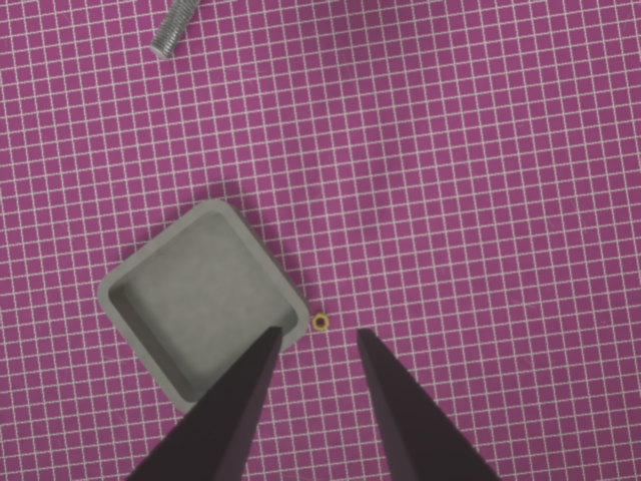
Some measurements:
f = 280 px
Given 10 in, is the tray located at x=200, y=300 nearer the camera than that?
Yes
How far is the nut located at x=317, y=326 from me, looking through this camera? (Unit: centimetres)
17.8 cm
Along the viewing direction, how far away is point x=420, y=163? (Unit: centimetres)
18.0 cm
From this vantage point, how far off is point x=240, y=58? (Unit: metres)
0.183 m
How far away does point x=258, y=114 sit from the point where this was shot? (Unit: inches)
7.2 in
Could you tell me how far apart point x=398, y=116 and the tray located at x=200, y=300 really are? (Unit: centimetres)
17.6 cm
